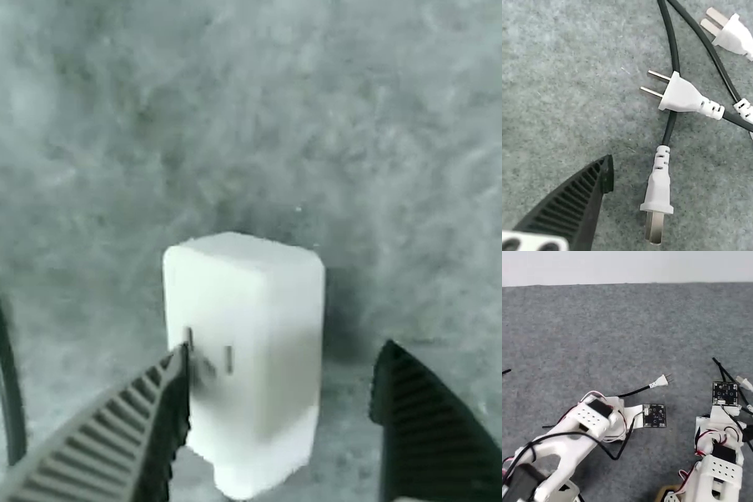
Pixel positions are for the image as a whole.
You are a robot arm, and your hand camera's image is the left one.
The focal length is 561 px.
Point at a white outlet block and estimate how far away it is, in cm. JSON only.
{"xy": [242, 353], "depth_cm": 10.6}
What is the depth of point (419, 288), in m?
0.123
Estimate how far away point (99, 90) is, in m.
0.123
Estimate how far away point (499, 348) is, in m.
0.123
